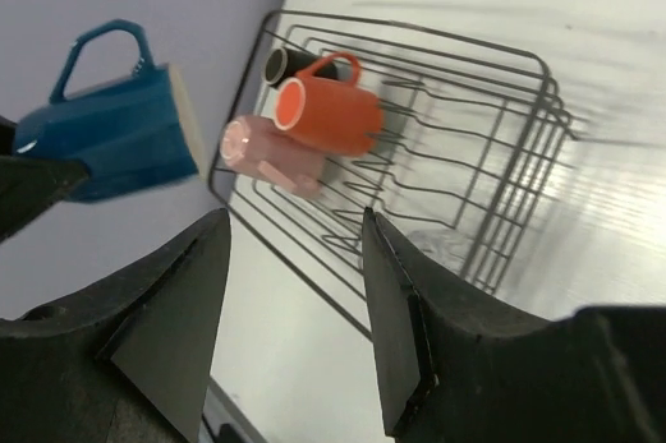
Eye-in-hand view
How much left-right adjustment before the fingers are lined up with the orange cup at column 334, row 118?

26 millimeters to the right

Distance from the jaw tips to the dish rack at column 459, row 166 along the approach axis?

239 millimeters

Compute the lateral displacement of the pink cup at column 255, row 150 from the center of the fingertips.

63 millimeters to the left

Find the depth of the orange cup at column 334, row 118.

532 millimeters

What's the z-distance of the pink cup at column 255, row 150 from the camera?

578 millimeters

